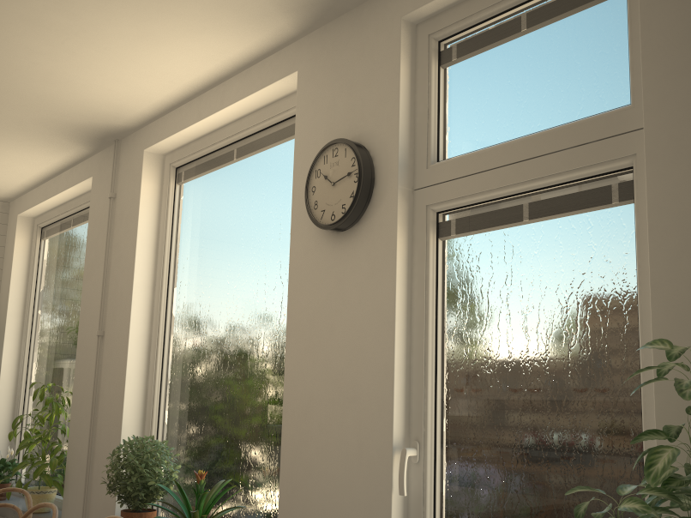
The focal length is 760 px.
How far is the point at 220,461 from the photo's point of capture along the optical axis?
12.5ft

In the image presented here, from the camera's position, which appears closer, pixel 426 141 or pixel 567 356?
pixel 567 356

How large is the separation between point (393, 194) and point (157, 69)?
5.51 feet

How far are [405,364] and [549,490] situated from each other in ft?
2.28

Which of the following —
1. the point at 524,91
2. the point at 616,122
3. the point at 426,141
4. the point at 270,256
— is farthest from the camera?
the point at 270,256

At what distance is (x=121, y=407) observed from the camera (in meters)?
4.37

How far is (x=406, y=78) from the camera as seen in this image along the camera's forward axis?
2.93 metres

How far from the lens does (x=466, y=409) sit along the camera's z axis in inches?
101

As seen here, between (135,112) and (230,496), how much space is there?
226 centimetres

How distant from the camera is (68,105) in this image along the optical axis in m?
4.39

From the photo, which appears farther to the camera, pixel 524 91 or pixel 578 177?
pixel 524 91

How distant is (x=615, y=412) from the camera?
2.14m

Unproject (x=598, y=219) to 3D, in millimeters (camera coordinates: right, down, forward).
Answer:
(767, -118, 2275)

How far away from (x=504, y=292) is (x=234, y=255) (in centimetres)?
186

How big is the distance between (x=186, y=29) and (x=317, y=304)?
1388 mm

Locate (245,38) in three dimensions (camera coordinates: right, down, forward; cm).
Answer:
(-45, -100, 350)

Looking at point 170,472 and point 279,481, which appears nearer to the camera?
point 279,481

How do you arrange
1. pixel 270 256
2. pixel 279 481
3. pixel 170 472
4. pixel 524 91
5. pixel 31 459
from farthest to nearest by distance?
pixel 31 459, pixel 170 472, pixel 270 256, pixel 279 481, pixel 524 91

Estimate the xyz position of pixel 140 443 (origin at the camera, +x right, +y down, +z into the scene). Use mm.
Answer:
(-1044, 941, 3903)

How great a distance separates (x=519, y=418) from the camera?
2.39m

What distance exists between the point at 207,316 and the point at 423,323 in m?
1.72

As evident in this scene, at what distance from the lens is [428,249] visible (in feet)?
9.11

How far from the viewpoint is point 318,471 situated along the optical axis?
2.94m
